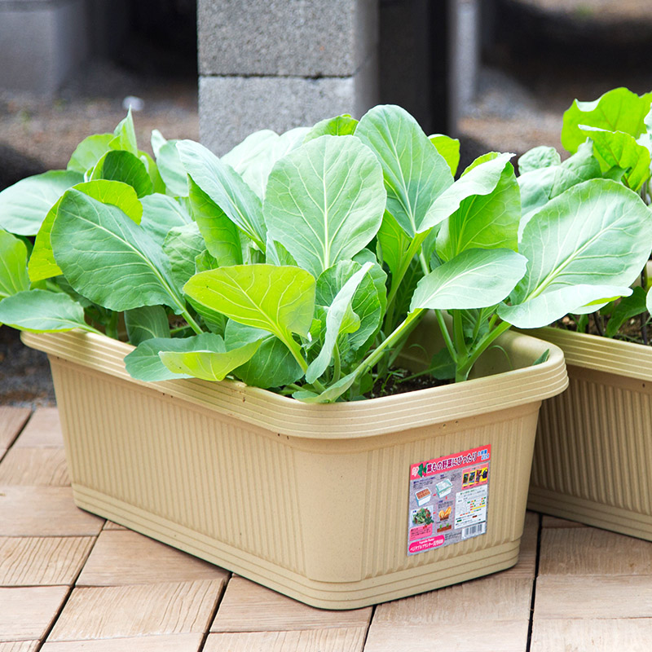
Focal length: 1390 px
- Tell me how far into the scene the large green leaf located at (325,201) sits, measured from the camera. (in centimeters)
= 164
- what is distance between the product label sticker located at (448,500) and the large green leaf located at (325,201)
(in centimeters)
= 39
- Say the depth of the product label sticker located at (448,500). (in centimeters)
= 169
